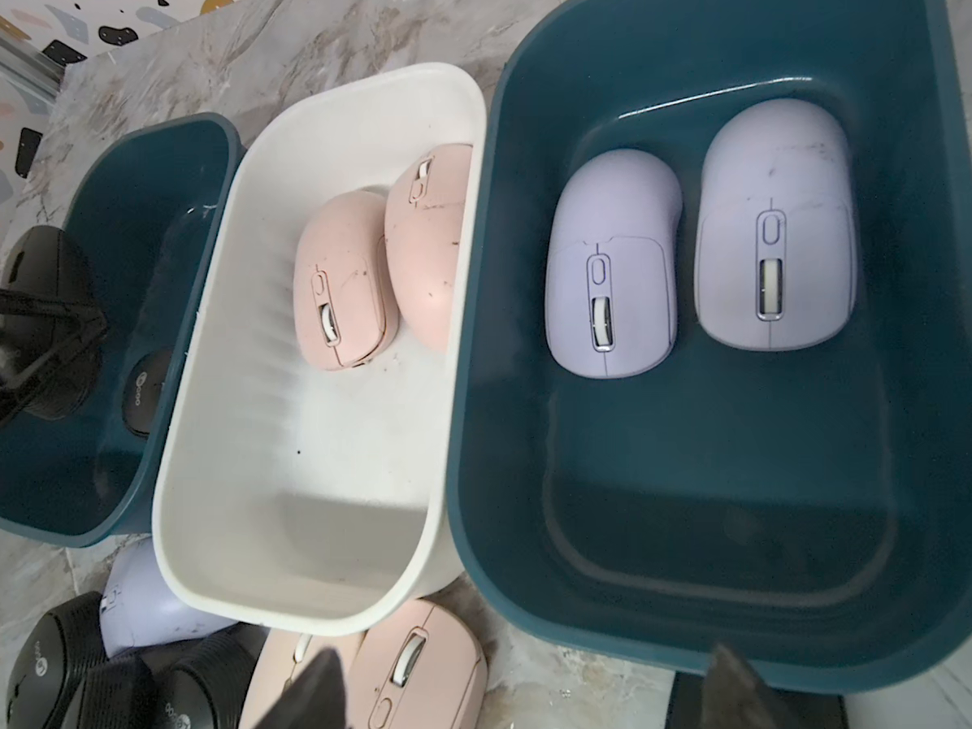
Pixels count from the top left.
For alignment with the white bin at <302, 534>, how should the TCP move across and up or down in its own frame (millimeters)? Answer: left by 124 millimeters and down by 122 millimeters
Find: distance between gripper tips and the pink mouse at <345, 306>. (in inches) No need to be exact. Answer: 9 inches
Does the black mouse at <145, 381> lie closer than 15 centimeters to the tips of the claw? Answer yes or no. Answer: no
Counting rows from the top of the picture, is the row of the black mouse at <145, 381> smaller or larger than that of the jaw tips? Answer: smaller
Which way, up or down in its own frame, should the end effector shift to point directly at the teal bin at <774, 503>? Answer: down
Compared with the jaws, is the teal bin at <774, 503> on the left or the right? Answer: right
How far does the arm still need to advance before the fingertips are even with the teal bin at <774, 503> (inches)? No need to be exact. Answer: 4 inches
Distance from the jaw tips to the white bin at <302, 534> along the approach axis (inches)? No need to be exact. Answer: 7 inches
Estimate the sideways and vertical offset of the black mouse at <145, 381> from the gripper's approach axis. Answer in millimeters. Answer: left by 240 millimeters and down by 71 millimeters
